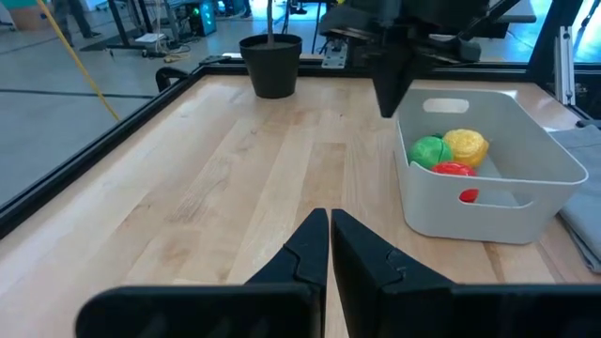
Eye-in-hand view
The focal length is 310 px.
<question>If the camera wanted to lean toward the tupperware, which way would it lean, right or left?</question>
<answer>right</answer>
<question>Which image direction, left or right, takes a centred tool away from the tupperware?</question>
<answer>left</answer>
